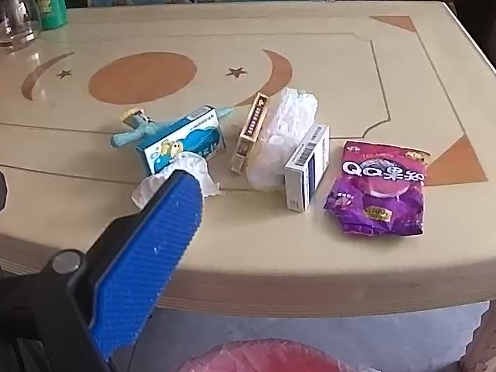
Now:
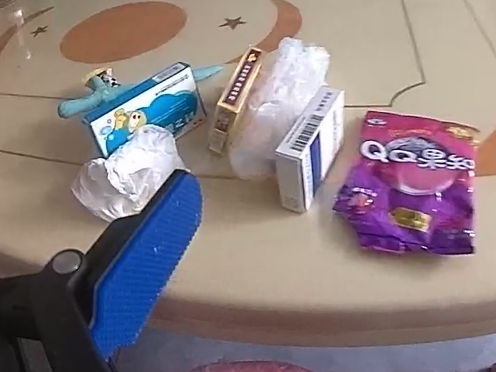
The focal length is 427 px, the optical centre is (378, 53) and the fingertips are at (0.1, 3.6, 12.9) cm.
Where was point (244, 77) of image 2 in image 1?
[256, 116]
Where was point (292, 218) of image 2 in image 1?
[294, 215]
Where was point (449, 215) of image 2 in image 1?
[405, 211]
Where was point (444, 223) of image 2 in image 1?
[401, 216]
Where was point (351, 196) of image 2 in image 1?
[336, 199]
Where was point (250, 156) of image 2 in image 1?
[264, 173]
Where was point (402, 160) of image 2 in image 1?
[372, 174]
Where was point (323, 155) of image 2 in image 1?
[316, 170]
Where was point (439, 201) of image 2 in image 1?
[398, 202]
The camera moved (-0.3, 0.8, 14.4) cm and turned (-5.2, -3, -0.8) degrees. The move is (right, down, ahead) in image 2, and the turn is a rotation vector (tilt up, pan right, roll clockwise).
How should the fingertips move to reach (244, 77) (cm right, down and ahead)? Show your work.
Same point in image 1: (256, 116)
Lens distortion: small
With the camera's turn undone = (256, 116) rotated by (5.2, 3, 0.8) degrees = (280, 75)
Disparity in x = 280 - 244 = 36 px
Pixels from centre = 280 - 378 = -98 px
Depth = (focal length * move right - pixels from centre * move ahead) / disparity = (427 * (-0.3) - (-98) * 14.4) / 36 = (-128.1 - (-1411.2)) / 36 = 1283.1 / 36 = 35.6 cm
Right of the camera ≈ -11.6 cm
Down from the camera ≈ 2.0 cm
From the fingertips = (right, down, depth) - fingertips = (-11.6, 2.0, 35.6) - (0.1, 3.6, 12.9) = (-11.7, -1.6, 22.7) cm
Is that point where the fingertips would close? no
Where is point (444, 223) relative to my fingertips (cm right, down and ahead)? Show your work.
Same point in image 1: (401, 216)
Lens distortion: large, but it mostly cancels out here
With the camera's turn undone = (401, 216) rotated by (5.2, 3, 0.8) degrees = (421, 174)
Disparity in y = 174 - 223 = -49 px
Pixels from centre = 174 - 53 = 121 px
Depth = (focal length * move down - pixels from centre * move ahead) / disparity = (427 * 0.8 - 121 * 14.4) / (-49) = (341.6 - 1742.4) / (-49) = -1400.8 / (-49) = 28.6 cm
Right of the camera ≈ 4.7 cm
Down from the camera ≈ 12.2 cm
From the fingertips = (right, down, depth) - fingertips = (4.7, 12.2, 28.6) - (0.1, 3.6, 12.9) = (4.6, 8.6, 15.7) cm
Is that point where the fingertips would close? no
